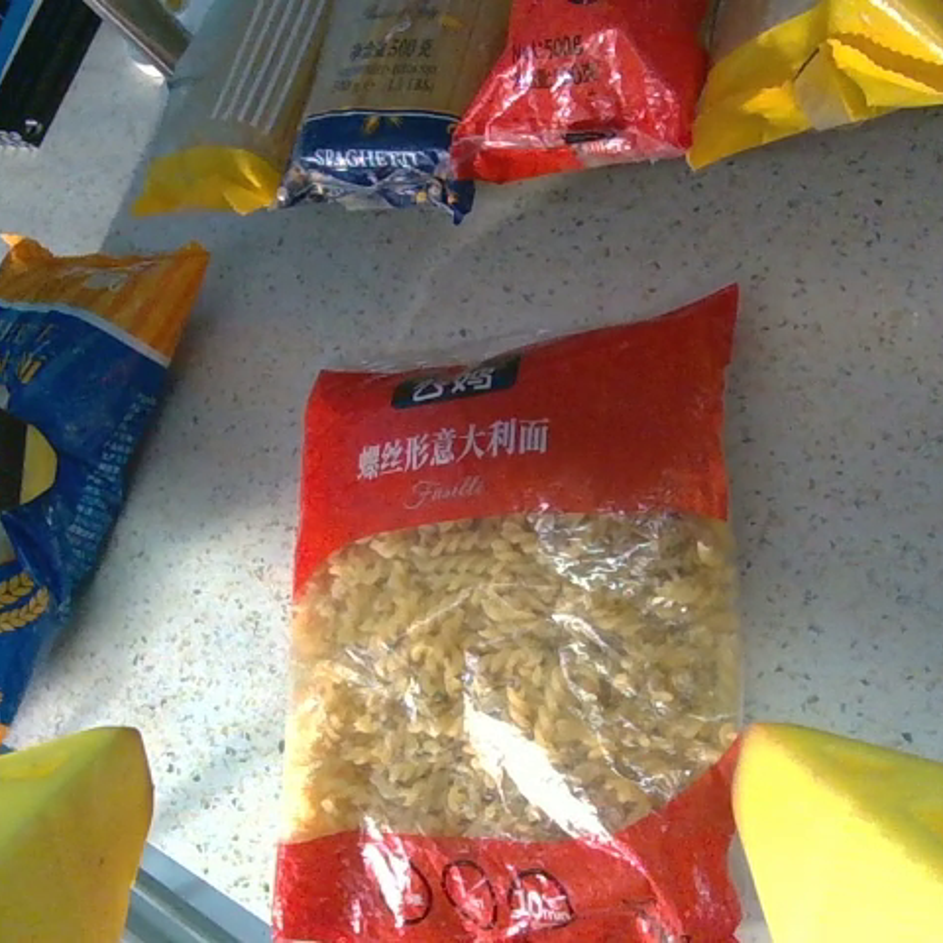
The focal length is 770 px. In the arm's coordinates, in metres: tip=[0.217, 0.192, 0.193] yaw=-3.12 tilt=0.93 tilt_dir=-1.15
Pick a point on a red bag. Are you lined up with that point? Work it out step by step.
Red bag: at (515, 570)
Where the gripper would land if lowered straight down: (681, 769)
Error right in the image ≈ -0.045 m
Error up in the image ≈ 0.061 m
Image right, in the arm's axes = (cos(yaw), sin(yaw)) = (cos(-3.12), sin(-3.12)) = (-1.000, -0.022)
Image up, in the arm's axes = (-sin(yaw), cos(yaw)) = (0.022, -1.000)
Move = error right × image right + error up × image up = -0.045 × (-1.000, -0.022) + 0.061 × (0.022, -1.000) = (0.046, -0.060) m
Goal = tip + move = (0.217, 0.192) + (0.046, -0.060) = (0.263, 0.132) m
Length of the move = √(0.046² + (-0.060)²) = 0.076 m
Lined up (within 0.02 m)? 0.076 ≥ 0.02, so no
